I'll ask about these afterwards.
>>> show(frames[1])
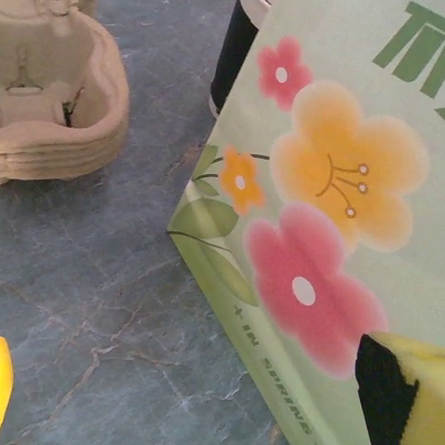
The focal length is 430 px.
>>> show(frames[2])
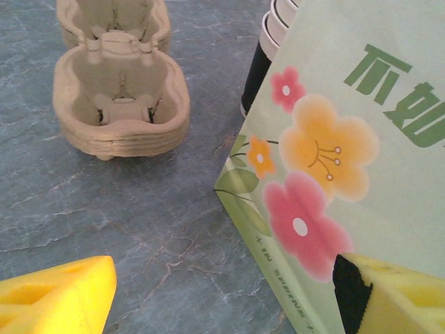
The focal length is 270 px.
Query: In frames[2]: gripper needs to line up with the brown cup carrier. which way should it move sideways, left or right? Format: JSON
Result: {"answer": "left"}
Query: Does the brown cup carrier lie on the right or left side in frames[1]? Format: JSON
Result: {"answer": "left"}
